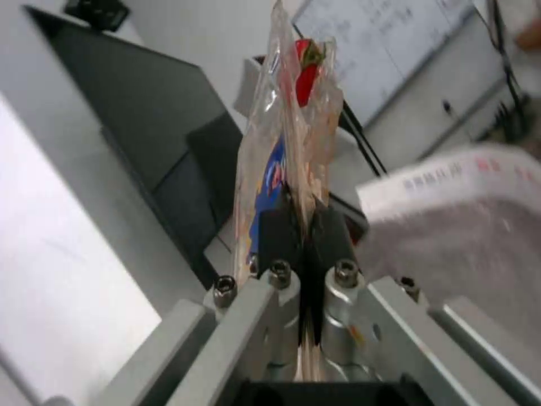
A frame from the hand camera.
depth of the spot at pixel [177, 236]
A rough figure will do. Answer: 0.7 metres
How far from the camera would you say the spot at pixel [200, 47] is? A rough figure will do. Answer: 2.7 metres
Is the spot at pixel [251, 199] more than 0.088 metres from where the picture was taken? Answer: Yes
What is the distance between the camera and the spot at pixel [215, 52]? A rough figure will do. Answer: 2.7 metres
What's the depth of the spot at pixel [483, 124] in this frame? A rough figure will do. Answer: 2.5 metres
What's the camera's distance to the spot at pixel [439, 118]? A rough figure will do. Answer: 2.6 metres
